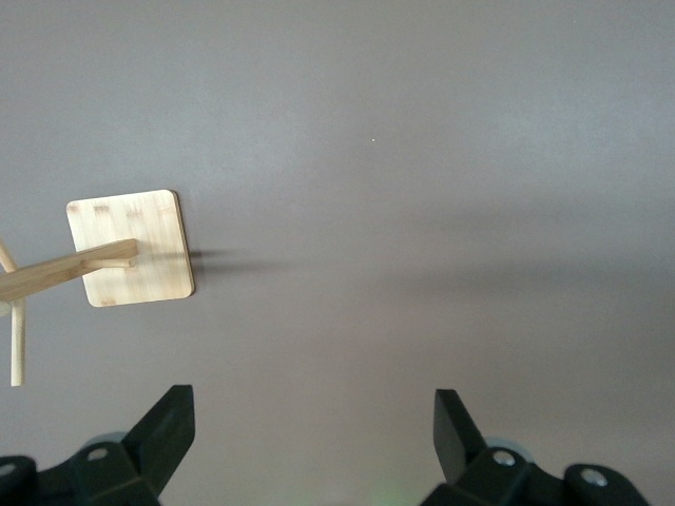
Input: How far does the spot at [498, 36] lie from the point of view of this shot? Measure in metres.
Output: 0.543 metres
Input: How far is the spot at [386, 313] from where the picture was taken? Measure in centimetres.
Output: 61.9 centimetres
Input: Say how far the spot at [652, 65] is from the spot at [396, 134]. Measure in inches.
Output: 14.0 inches
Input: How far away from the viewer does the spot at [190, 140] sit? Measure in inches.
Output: 22.6 inches
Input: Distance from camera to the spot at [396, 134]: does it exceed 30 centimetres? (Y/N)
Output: Y
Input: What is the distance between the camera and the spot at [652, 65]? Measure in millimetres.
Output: 548 millimetres
